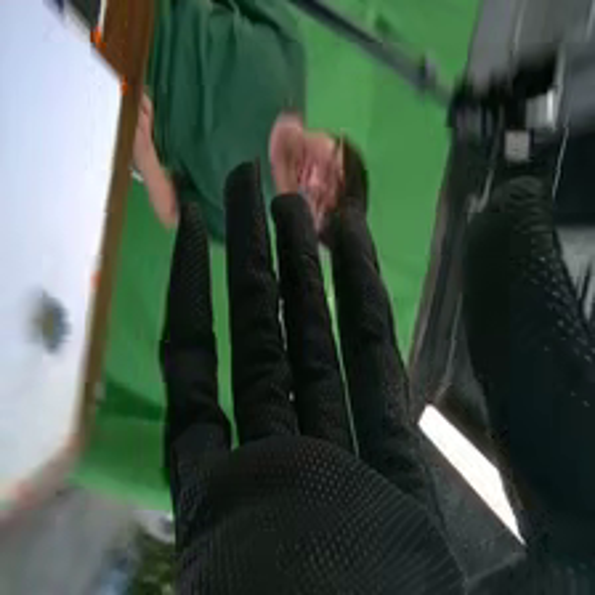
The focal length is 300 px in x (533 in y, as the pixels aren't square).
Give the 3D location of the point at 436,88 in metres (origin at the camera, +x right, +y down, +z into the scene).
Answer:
(0.234, -0.199, 0.512)

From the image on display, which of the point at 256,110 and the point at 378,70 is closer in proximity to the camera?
the point at 256,110

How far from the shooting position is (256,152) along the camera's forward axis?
899 mm

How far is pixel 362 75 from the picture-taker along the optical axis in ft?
4.475

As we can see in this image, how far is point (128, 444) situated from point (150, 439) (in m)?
0.096

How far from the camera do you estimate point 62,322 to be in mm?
322

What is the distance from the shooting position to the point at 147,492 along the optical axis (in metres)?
1.341

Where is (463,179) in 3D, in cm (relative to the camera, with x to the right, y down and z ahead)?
(135.0, -54.1, 247.0)

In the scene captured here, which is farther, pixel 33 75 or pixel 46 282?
pixel 46 282

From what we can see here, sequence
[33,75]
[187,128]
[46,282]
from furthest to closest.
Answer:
[187,128], [46,282], [33,75]

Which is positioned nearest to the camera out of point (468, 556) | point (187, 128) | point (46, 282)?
point (46, 282)

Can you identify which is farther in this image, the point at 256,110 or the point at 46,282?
the point at 256,110

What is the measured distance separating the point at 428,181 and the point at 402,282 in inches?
11.88

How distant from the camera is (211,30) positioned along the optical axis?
0.823 meters

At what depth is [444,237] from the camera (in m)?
2.607

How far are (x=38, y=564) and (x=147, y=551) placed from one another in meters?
1.404

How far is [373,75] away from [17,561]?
6.172ft

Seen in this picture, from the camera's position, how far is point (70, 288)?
14.12 inches

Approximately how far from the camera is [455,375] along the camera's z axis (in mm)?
2508

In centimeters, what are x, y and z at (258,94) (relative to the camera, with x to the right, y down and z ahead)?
(-12.0, -32.8, 86.7)

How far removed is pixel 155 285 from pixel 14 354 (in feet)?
3.495

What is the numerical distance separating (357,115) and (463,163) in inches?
61.61

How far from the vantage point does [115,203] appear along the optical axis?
16.84 inches
